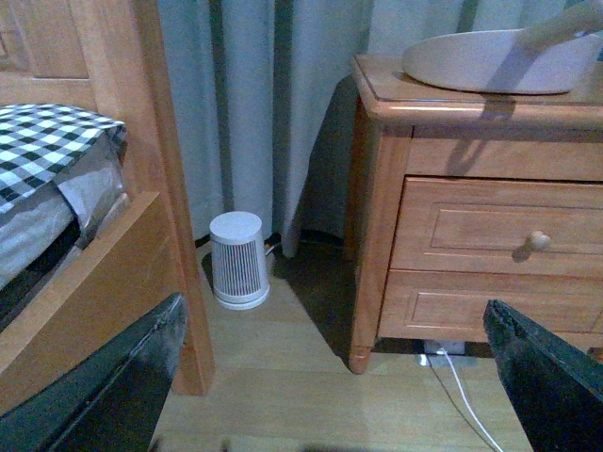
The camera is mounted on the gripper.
- On which side should I place a label so it stays clear of the handle located at (534, 38), left or right?
- Left
- Of the two sideways gaps around the handle located at (534, 38), is the gap to the left border the smaller one?
- No
